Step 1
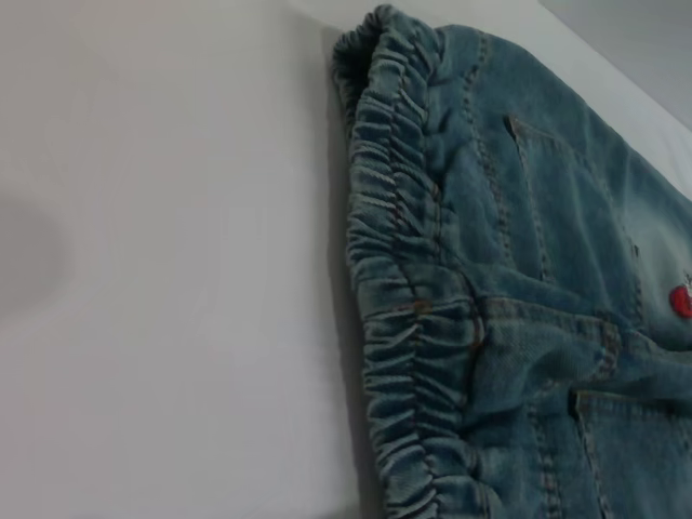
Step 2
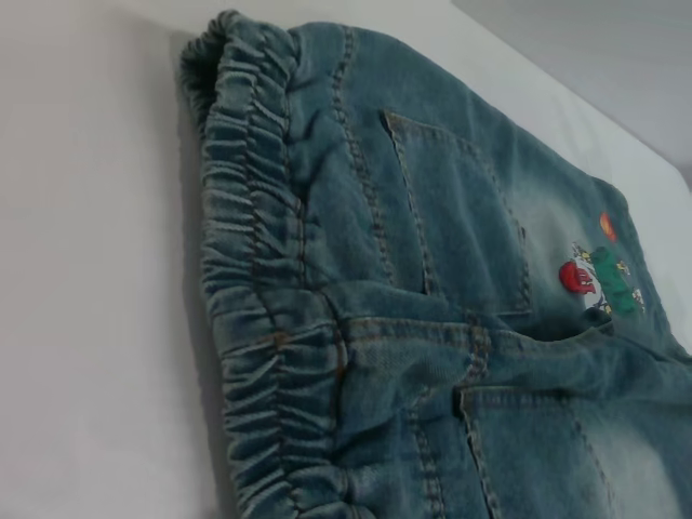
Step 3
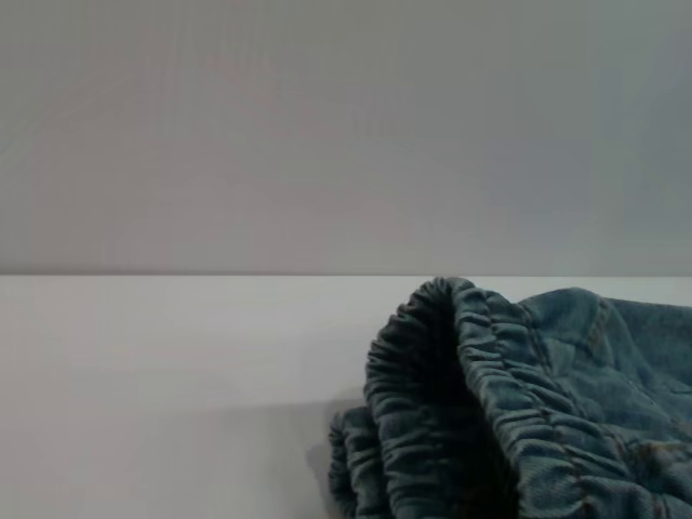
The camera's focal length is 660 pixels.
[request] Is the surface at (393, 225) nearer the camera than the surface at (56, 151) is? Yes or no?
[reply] No.
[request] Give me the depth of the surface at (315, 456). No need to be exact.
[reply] About 28 centimetres from the camera.
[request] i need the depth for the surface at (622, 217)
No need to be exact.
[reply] I'd estimate 48 centimetres.
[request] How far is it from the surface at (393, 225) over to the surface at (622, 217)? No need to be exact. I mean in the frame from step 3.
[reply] Just about 18 centimetres.
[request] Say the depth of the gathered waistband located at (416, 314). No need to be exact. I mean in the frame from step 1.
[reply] 24 centimetres, roughly.
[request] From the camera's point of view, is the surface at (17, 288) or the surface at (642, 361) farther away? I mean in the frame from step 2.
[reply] The more distant is the surface at (642, 361).
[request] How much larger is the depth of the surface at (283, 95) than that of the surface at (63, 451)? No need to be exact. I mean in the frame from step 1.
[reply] 11 centimetres.
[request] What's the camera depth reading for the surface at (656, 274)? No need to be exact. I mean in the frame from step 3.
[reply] Approximately 52 centimetres.
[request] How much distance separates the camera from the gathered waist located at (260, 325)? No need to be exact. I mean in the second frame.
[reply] 23 centimetres from the camera.
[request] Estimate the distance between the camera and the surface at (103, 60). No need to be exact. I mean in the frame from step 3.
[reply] I'd estimate 34 centimetres.
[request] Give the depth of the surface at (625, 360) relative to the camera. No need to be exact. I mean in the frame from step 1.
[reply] Maybe 29 centimetres.
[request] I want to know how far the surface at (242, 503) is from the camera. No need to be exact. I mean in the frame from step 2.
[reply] The surface at (242, 503) sits about 22 centimetres away.
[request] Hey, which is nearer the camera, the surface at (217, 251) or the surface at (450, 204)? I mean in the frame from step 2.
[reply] The surface at (217, 251) is closer.
